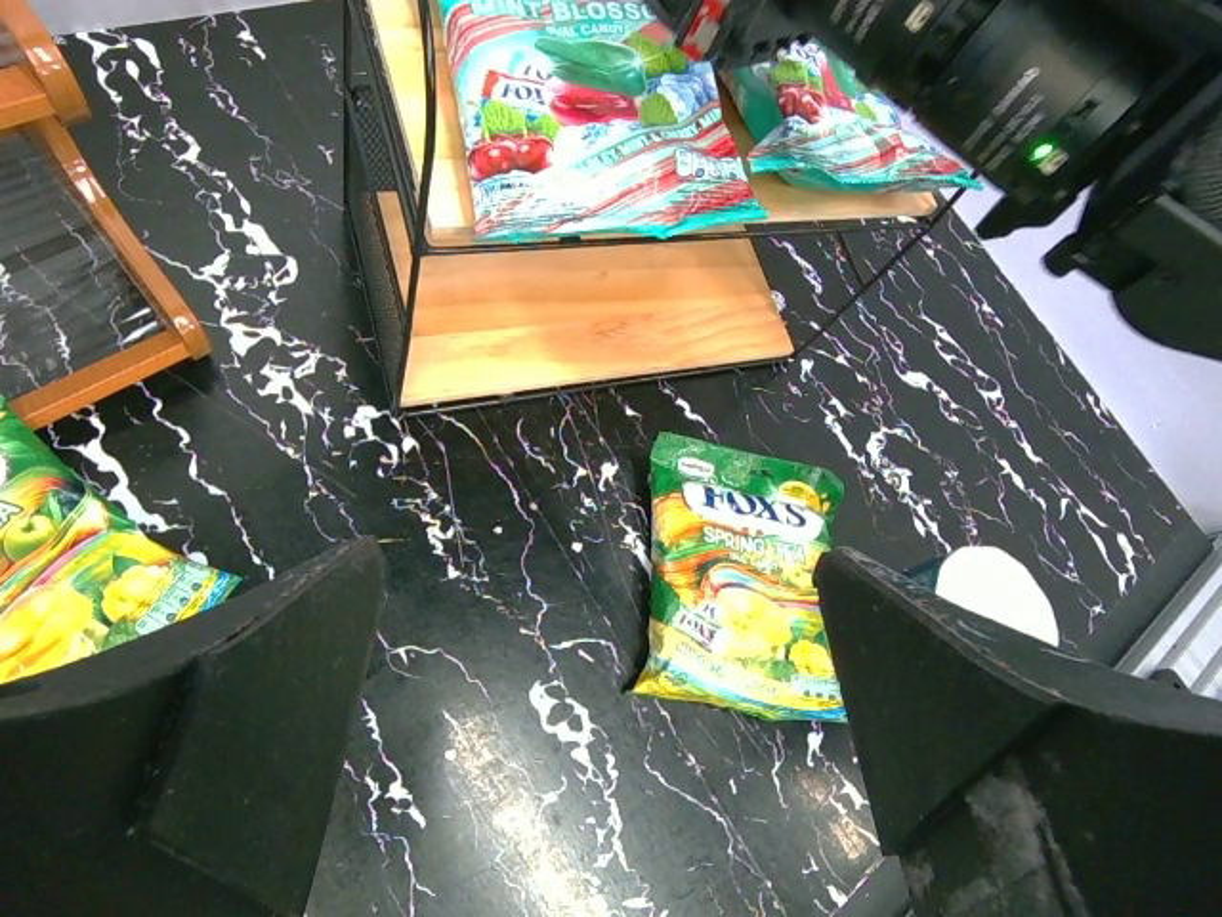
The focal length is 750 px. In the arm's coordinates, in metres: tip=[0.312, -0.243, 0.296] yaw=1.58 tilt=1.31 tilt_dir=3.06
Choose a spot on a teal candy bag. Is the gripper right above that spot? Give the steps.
Teal candy bag: at (596, 132)
Spot straight below the gripper: (436, 710)
Offset right in the picture ≈ 0.019 m
Offset up in the picture ≈ 0.208 m
Picture right, in the arm's axes = (cos(yaw), sin(yaw)) = (cos(1.58), sin(1.58)) = (-0.009, 1.000)
Picture up, in the arm's axes = (-sin(yaw), cos(yaw)) = (-1.000, -0.009)
Move = offset right × picture right + offset up × picture up = 0.019 × (-0.009, 1.000) + 0.208 × (-1.000, -0.009) = (-0.208, 0.017) m
New position = tip + move = (0.312, -0.243) + (-0.208, 0.017) = (0.104, -0.226) m
Distance to move = √((-0.208)² + 0.017²) = 0.209 m
Lined up (within 0.02 m)? 0.209 ≥ 0.02, so no
